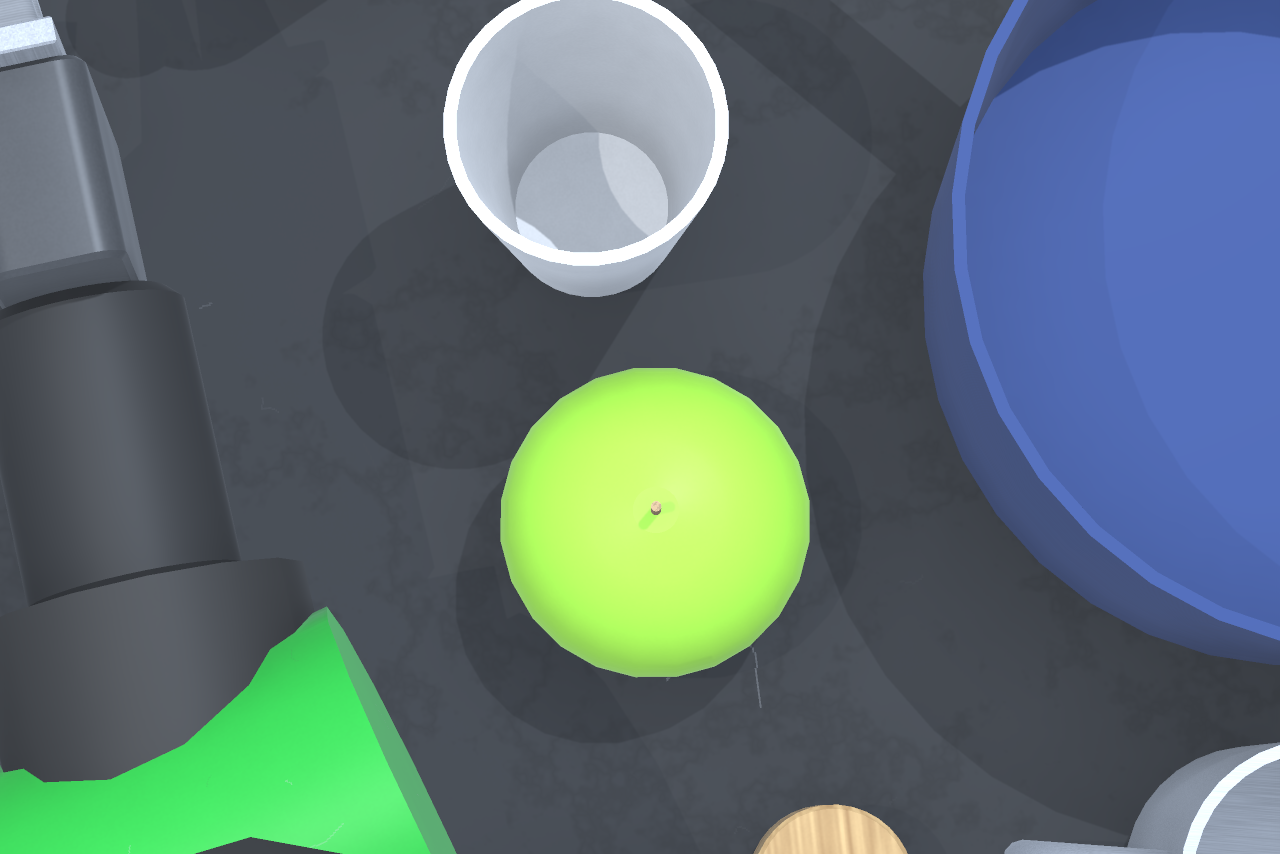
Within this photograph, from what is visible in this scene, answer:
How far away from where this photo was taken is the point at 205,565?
0.726 metres

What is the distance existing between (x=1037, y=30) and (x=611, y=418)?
0.503 ft

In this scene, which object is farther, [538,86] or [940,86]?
[940,86]

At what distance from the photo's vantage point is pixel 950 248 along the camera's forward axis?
0.799 m

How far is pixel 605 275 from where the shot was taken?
827 millimetres

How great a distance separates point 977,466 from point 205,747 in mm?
248

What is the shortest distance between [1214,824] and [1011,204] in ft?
0.557

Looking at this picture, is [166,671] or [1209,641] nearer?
[166,671]

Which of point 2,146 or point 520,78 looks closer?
point 2,146

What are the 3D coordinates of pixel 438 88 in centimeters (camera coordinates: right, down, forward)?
(-5.4, -9.0, 91.0)

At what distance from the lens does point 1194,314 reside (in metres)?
0.899

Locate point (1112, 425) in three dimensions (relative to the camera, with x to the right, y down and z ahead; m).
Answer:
(0.124, 0.000, 0.896)

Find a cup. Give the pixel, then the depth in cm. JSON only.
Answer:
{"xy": [586, 137], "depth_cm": 90.4}

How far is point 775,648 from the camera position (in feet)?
2.931

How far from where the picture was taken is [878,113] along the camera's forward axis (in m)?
0.909

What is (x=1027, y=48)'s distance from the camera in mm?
889

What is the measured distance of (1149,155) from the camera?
90.4 centimetres

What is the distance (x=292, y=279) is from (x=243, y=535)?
6.9 centimetres
